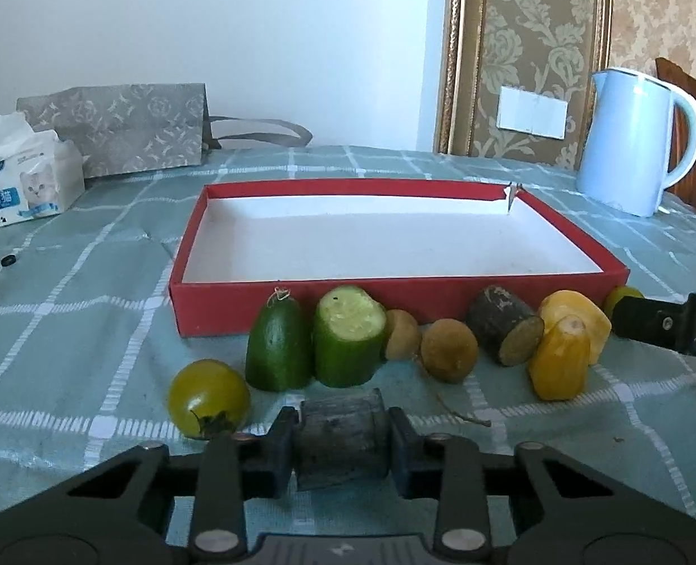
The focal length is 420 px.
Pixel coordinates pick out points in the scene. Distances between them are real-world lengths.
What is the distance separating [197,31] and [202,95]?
1.101 feet

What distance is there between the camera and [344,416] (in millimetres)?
131

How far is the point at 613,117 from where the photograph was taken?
0.537 m

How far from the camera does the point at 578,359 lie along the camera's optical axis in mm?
184

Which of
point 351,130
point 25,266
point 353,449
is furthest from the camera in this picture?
point 351,130

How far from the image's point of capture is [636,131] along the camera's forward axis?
0.518 metres

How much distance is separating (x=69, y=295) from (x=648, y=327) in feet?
1.139

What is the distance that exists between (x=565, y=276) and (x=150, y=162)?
0.505m

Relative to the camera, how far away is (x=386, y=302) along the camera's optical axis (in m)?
0.232

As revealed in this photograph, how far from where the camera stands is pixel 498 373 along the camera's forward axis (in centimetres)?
21.5

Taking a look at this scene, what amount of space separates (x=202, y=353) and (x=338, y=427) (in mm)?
114

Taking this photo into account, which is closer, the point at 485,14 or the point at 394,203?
the point at 394,203

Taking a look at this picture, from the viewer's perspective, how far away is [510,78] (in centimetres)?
74.6

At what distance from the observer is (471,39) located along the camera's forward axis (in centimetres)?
69.1

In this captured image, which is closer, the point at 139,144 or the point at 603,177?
the point at 139,144

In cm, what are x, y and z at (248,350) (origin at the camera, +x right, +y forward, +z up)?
(-4.7, 19.4, -3.2)

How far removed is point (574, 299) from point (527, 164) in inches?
23.01

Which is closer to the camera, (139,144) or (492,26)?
(139,144)

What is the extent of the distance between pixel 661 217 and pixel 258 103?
0.792 meters

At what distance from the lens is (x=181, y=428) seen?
155 mm

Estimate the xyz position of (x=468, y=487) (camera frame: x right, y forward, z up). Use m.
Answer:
(0.024, 0.074, -0.040)

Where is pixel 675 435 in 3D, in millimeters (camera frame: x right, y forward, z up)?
(183, 169, -80)

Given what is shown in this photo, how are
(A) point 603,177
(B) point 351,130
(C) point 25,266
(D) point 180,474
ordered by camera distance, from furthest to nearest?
(B) point 351,130
(A) point 603,177
(C) point 25,266
(D) point 180,474
